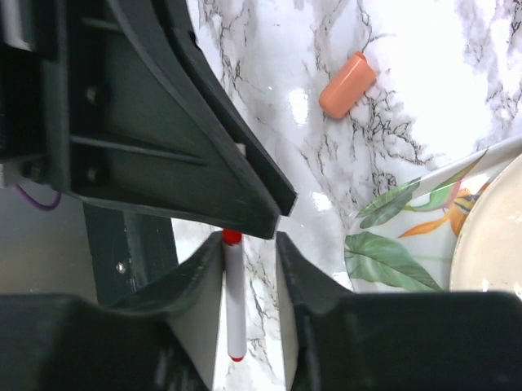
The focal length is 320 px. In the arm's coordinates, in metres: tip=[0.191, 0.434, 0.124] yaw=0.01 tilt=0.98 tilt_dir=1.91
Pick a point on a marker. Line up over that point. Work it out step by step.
Marker: pixel (232, 239)
Going straight down, the gripper lands at: (316, 226)
Gap right in the image ≈ 0.002 m
Gap up in the image ≈ 0.002 m
Image right, in the arm's axes = (cos(yaw), sin(yaw)) = (cos(0.01), sin(0.01)) = (1.000, 0.010)
Image up, in the arm's axes = (-sin(yaw), cos(yaw)) = (-0.010, 1.000)
Move = gap right × image right + gap up × image up = 0.002 × (1.000, 0.010) + 0.002 × (-0.010, 1.000) = (0.002, 0.002) m
Goal = tip + move = (0.191, 0.434) + (0.002, 0.002) = (0.193, 0.436) m
Distance to move = √(0.002² + 0.002²) = 0.003 m
Lined up already (within 0.02 m)? 0.003 < 0.02, so yes
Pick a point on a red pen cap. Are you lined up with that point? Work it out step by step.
Red pen cap: pixel (356, 76)
Going straight down, the gripper lands at: (316, 226)
Gap right in the image ≈ 0.036 m
Gap up in the image ≈ 0.102 m
Image right, in the arm's axes = (cos(yaw), sin(yaw)) = (cos(0.01), sin(0.01)) = (1.000, 0.010)
Image up, in the arm's axes = (-sin(yaw), cos(yaw)) = (-0.010, 1.000)
Move = gap right × image right + gap up × image up = 0.036 × (1.000, 0.010) + 0.102 × (-0.010, 1.000) = (0.035, 0.102) m
Goal = tip + move = (0.191, 0.434) + (0.035, 0.102) = (0.226, 0.536) m
Distance to move = √(0.035² + 0.102²) = 0.108 m
Lined up (within 0.02 m)? 0.108 ≥ 0.02, so no
